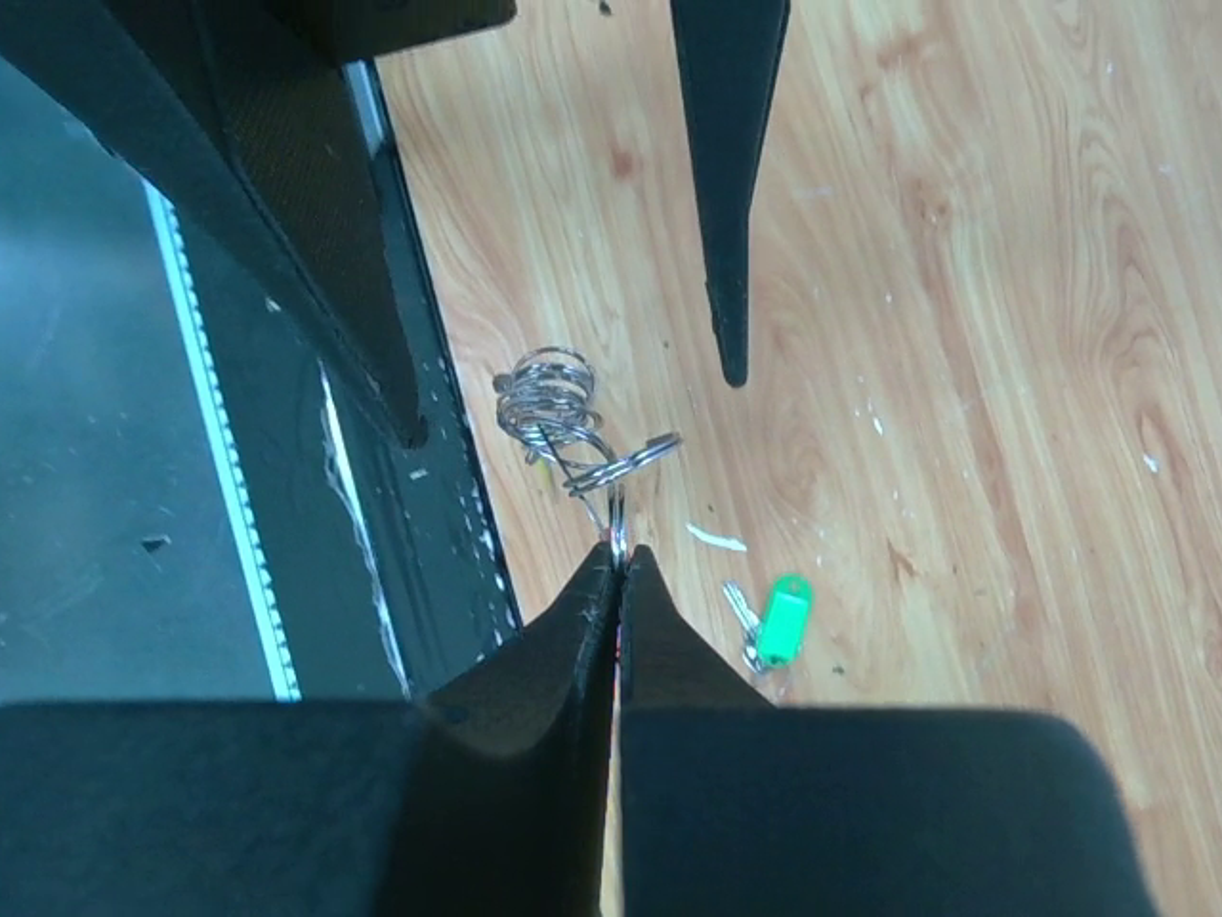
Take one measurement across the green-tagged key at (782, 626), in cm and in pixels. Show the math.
Actual size ≈ 4.8 cm
Edges: (773, 665), (795, 576)
Size in the image = sqrt((795 - 773)^2 + (665 - 576)^2) = 92 px
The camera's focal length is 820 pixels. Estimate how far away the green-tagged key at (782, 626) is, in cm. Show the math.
Depth = focal length * actual size / size in the image = 820 * 4.8 / 92 = 42.8 cm
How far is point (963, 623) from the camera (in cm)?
44.1
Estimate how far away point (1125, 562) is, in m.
0.446
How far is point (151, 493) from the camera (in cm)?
42.8
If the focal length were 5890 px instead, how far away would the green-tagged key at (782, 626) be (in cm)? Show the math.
Depth = focal length * actual size / size in the image = 5890 * 4.8 / 92 = 307.3 cm
